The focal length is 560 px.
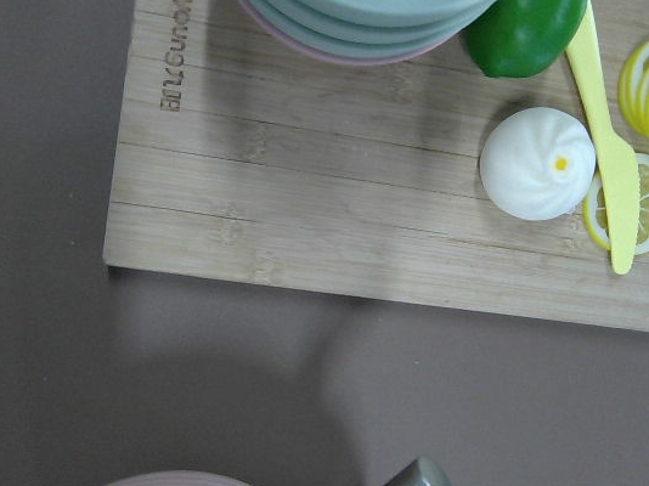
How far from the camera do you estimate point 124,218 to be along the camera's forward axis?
0.29 m

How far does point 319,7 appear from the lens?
19.3 cm

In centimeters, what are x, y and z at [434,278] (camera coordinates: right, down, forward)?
(6.2, 2.0, 31.9)

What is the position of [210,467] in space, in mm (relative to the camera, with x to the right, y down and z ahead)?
(-66, 130, 330)

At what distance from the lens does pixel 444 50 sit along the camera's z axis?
1.001 feet

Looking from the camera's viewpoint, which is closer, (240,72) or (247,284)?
(240,72)

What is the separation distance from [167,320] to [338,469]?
5.34 inches

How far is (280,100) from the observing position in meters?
0.30

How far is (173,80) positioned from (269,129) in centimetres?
5.5

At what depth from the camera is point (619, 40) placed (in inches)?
12.68

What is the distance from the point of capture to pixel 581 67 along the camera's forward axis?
0.31m

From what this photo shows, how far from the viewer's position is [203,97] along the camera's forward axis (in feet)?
0.95

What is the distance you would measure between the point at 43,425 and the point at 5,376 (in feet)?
0.11

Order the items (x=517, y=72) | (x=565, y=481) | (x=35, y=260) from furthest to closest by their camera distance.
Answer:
(x=565, y=481) → (x=35, y=260) → (x=517, y=72)

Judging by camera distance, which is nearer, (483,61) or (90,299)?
(483,61)

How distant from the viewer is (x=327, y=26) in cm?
20.5

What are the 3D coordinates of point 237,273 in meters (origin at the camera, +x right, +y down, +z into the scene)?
(-0.047, 0.017, 0.304)

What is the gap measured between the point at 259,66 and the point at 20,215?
15.2 cm

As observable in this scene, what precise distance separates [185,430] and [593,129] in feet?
0.95

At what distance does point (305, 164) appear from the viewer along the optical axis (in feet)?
0.99

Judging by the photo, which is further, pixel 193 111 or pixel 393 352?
pixel 393 352

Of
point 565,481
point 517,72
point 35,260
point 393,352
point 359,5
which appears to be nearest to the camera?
point 359,5

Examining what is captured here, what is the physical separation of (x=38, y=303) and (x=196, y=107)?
13.8cm
